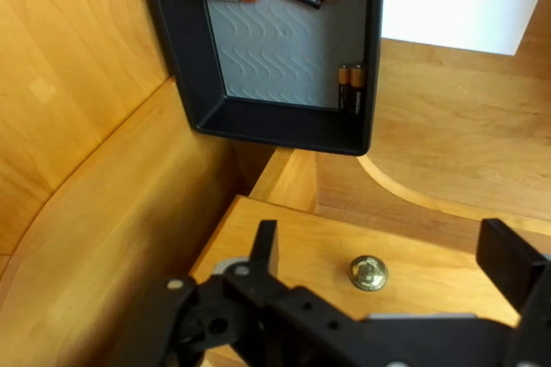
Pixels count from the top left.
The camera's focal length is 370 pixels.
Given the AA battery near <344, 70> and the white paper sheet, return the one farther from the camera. The AA battery
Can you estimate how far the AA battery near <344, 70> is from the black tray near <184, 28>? Approximately 0.136 meters
